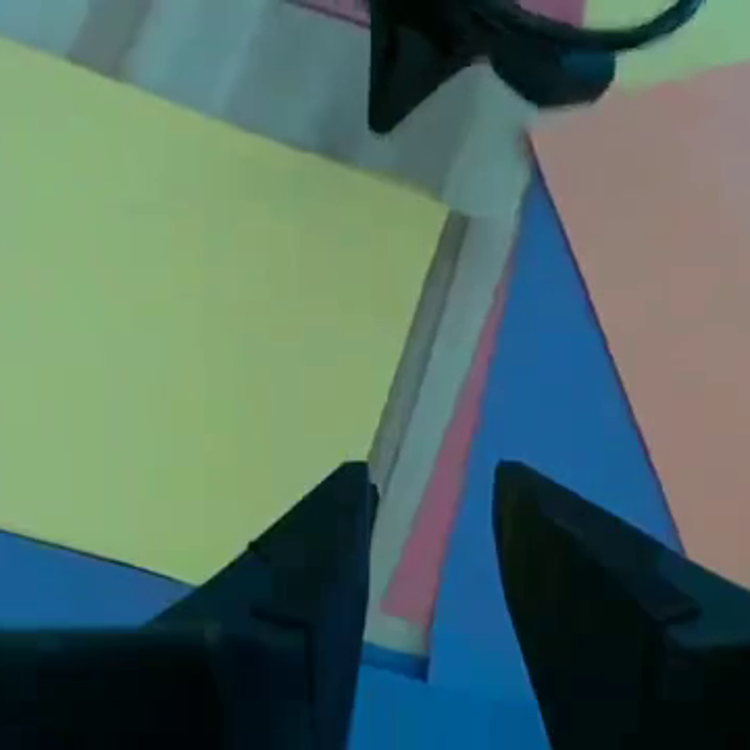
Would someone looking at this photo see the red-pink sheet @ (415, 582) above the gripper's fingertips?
no
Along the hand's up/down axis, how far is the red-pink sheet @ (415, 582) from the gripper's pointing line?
down by 160 millimeters
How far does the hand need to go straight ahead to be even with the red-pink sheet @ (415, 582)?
194 millimeters
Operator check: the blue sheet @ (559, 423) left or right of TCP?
right
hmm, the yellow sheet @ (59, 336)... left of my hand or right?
left
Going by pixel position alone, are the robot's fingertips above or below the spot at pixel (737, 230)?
below
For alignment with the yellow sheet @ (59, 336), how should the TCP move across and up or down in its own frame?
left by 169 millimeters; down by 38 millimeters
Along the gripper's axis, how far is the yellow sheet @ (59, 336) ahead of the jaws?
227 millimeters
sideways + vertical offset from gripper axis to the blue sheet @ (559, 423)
right by 90 millimeters; down by 94 millimeters
